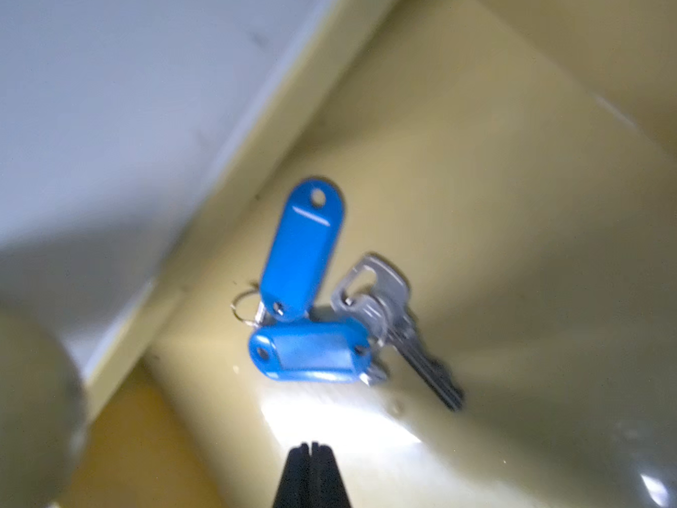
> Distance of the surface at column 516, row 397 from the lens in inches? Reply in plain English.
Around 4.2 in.
> need distance the surface at column 516, row 397 to the surface at column 555, row 88
Give it in inches. Reply in plain English.
Best guess: 3.3 in.
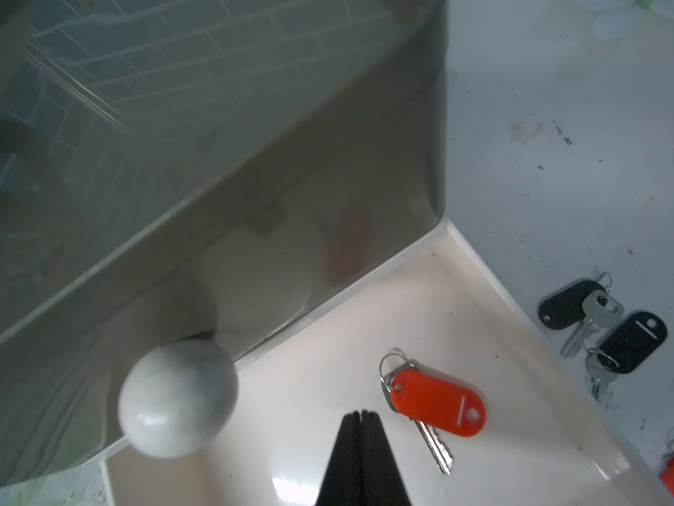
> Distance of the surface at column 655, row 189 from the lens in inches? Reply in plain English.
Around 8.2 in.
> need distance the surface at column 386, row 445 to the surface at column 655, row 189
Give it in inches. Reply in plain English.
Best guess: 11.3 in.
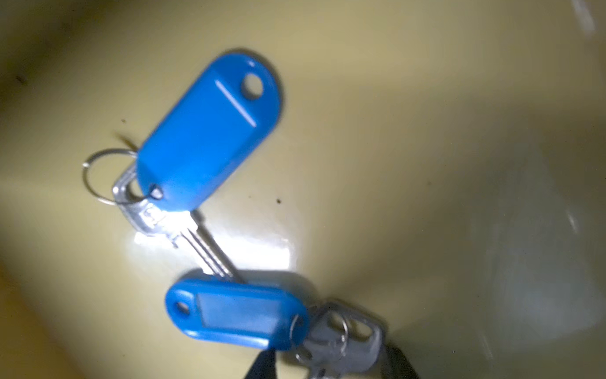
> Distance of the surface at column 444, row 53 from the lens in inches? Reply in plain English.
Around 2.8 in.
> need distance the surface at column 244, row 263 to the surface at column 444, row 53
Give it in inches. Reply in plain English.
Best guess: 3.3 in.
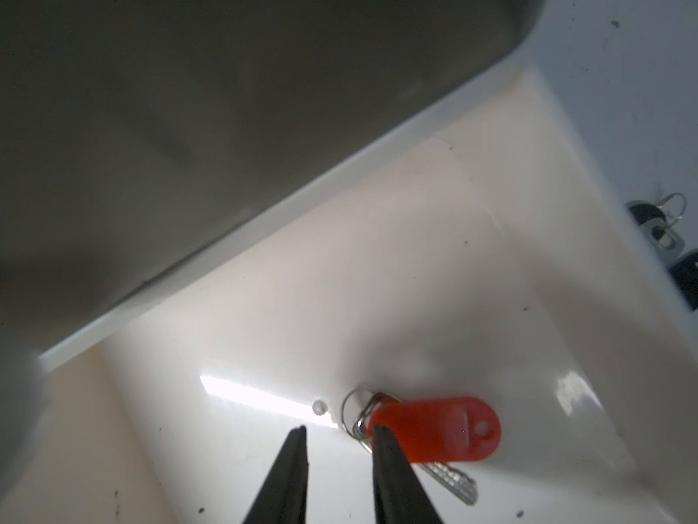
> Distance of the surface at column 639, row 161 from the lens in inches? Reply in plain English.
Around 6.8 in.
> need distance the surface at column 661, row 110 to the surface at column 193, row 367
Give it in inches. Reply in plain English.
Best guess: 11.0 in.
